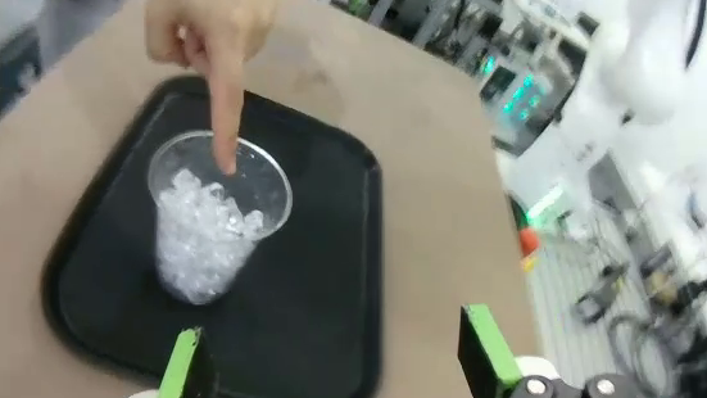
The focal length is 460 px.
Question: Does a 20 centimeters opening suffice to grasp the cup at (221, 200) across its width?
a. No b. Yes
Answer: b. Yes

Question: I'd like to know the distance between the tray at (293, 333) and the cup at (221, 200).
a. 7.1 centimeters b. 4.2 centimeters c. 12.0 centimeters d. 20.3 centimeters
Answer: c. 12.0 centimeters

